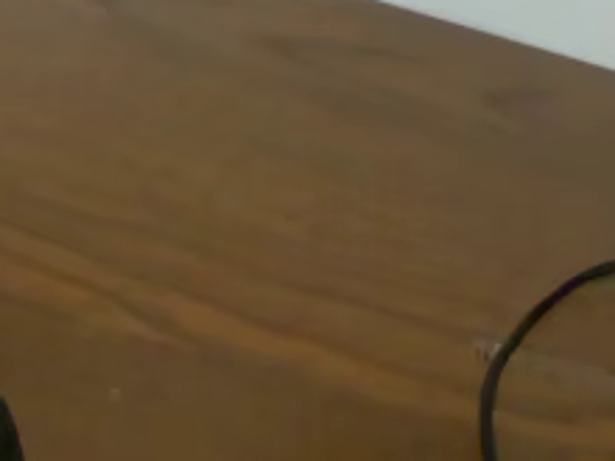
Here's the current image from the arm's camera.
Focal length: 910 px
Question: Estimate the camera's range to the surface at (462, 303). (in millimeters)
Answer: It's about 374 mm away.

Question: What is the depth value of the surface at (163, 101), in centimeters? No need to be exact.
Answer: I'd say 46 cm.

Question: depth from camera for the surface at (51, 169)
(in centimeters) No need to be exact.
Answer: It's about 40 cm away.

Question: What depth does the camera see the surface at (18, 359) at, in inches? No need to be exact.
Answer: Roughly 13 in from the viewpoint.

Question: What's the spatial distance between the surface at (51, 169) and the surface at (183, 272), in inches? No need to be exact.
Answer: Just about 3 in.

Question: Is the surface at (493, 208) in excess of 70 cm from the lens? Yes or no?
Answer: no

